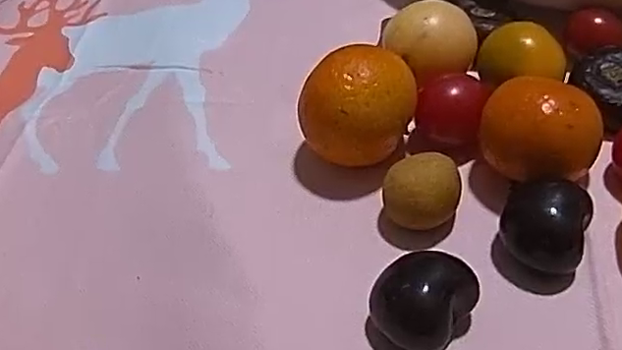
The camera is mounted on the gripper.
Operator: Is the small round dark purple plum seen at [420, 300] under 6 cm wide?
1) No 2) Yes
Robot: 2
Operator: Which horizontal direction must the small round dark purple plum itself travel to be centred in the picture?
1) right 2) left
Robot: 2
